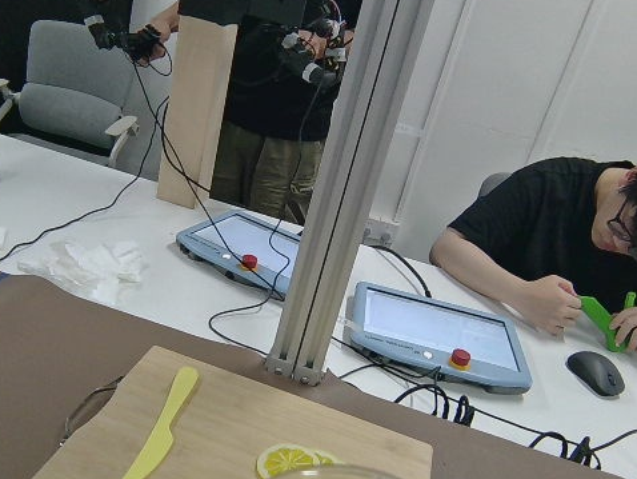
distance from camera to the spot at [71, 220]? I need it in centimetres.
118.0

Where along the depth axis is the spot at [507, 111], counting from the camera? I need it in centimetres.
244.2

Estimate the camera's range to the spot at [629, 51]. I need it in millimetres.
2294

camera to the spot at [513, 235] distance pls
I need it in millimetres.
1384

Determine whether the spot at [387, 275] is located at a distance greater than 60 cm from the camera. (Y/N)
Y.

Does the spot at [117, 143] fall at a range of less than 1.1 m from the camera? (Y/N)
N.

